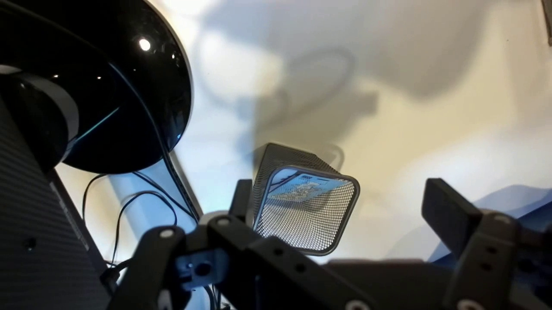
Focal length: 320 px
Query: What is the depth value of the point at (81, 41) (centimetres)? Answer in JSON.
Result: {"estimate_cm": 27.5}
Query: Length of the straight line joining the point at (205, 234) and the point at (51, 277) (centimetres)? Answer in JSON.
Result: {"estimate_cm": 13.2}
Query: what is distance of the point at (400, 296) to the camera
[centimetres] Answer in JSON.
Result: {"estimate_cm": 8.3}
